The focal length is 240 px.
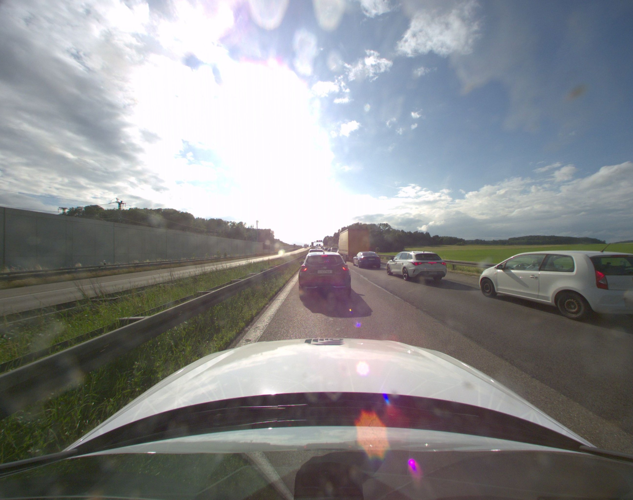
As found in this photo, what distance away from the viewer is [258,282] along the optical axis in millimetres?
8675

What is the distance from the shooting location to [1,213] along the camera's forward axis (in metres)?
18.8

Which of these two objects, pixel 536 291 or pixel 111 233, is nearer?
pixel 536 291

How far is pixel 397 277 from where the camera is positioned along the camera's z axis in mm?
12612

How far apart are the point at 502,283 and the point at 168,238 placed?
148 ft

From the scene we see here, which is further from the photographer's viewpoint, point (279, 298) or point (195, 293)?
point (279, 298)

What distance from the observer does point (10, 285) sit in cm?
1438

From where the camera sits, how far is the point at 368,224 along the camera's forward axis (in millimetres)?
28385

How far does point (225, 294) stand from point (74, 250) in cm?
2974

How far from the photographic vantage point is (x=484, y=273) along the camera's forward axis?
301 inches

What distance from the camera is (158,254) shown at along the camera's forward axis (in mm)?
37046

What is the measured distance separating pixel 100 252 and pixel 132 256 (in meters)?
4.70

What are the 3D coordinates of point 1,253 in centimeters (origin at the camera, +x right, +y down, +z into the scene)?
(-2513, 36, 1862)

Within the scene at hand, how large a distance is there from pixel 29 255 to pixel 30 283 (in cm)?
848

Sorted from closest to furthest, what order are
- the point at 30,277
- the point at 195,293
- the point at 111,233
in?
the point at 195,293 → the point at 30,277 → the point at 111,233

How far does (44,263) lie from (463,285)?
33.2 m

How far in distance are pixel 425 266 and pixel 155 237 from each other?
131 feet

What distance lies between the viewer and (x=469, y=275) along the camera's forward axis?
13439mm

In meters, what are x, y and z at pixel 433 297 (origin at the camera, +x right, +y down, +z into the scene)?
(3.54, 1.51, 7.44)

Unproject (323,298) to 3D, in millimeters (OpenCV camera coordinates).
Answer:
(77, 1534, 7435)

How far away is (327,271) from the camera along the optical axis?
7546mm

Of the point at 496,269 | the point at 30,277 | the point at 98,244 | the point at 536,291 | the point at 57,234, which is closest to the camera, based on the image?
the point at 536,291

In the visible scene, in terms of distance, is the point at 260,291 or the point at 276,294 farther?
the point at 276,294
